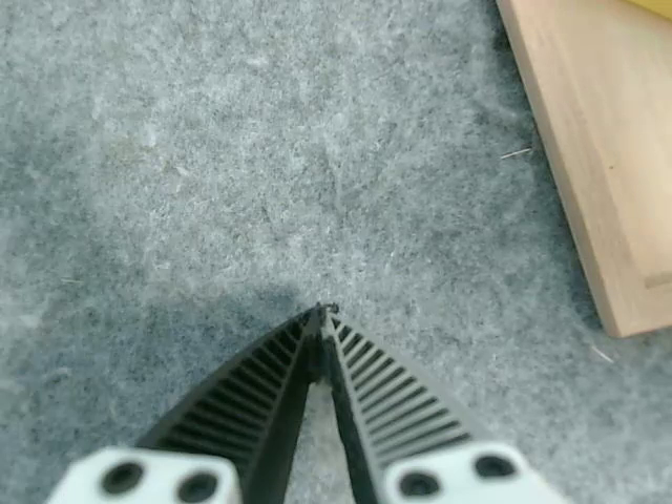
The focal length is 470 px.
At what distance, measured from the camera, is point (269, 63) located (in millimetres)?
146

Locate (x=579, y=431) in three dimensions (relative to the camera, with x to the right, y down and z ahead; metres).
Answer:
(0.064, 0.047, 0.126)

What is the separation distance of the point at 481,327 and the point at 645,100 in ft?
0.255

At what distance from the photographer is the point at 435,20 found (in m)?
0.142

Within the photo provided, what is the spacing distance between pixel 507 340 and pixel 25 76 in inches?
6.69

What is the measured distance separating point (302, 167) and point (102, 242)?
0.065 metres

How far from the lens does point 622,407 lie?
125 mm

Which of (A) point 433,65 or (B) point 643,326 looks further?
(A) point 433,65

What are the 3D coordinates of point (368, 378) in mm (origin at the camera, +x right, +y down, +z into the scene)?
(7, 26, 96)

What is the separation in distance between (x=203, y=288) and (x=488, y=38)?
0.366 ft

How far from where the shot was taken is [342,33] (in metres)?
0.145

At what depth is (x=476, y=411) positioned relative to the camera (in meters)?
0.129

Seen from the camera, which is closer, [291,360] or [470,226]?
[291,360]

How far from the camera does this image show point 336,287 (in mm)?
136

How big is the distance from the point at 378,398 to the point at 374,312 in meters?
0.045

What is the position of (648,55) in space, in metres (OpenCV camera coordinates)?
(0.088, -0.055, 0.133)

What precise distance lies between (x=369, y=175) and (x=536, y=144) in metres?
0.048

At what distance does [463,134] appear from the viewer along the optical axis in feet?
0.451

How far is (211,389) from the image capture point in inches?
3.71

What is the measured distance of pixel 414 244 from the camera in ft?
0.444
